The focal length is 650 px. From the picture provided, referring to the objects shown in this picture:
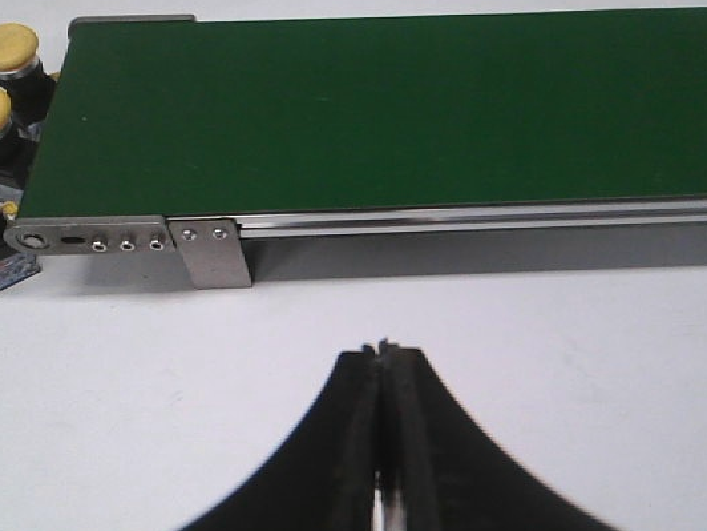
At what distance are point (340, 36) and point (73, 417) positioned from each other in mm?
265

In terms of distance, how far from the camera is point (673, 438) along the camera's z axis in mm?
340

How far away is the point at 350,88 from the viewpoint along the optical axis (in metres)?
0.379

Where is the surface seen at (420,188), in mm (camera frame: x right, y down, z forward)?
(35, -40, 340)

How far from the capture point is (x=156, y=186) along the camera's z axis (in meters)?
0.342

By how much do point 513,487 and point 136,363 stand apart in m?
0.325

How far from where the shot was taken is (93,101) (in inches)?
14.80

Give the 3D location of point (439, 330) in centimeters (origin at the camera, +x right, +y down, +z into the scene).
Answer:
(4.9, 3.7, 37.5)

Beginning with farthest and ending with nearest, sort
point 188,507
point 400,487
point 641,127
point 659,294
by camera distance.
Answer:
point 659,294 → point 641,127 → point 188,507 → point 400,487

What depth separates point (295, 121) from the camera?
366mm

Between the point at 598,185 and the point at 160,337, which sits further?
the point at 160,337

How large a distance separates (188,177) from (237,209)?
1.37 inches

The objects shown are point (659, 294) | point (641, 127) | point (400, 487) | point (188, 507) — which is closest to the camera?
point (400, 487)

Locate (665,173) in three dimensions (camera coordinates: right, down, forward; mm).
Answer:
(165, -49, 340)

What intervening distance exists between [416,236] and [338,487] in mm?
339

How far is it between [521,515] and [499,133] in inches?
12.32

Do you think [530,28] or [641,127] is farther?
[530,28]

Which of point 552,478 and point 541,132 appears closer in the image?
point 552,478

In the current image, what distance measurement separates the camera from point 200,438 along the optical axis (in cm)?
34.6

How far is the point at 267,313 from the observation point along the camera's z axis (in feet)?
1.251

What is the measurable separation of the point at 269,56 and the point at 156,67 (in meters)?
0.067

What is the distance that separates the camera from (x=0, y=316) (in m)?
0.384

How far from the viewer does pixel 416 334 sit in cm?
37.4
